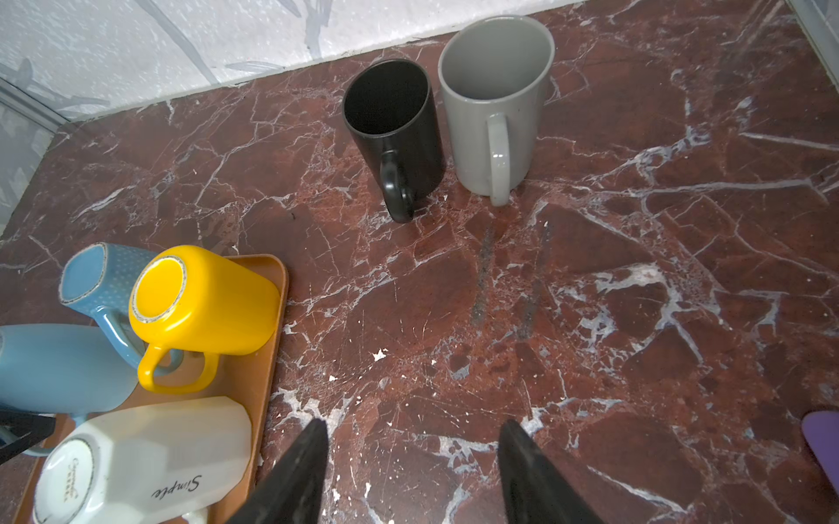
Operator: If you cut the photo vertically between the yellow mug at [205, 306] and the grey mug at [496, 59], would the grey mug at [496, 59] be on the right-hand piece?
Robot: yes
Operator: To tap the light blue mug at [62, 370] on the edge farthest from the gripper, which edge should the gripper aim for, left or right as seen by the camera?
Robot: left
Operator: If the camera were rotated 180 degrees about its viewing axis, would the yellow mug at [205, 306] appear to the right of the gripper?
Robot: yes
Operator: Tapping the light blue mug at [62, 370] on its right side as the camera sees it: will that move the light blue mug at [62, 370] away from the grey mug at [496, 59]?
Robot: yes
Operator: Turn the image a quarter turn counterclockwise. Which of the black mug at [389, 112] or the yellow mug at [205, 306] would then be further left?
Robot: the black mug
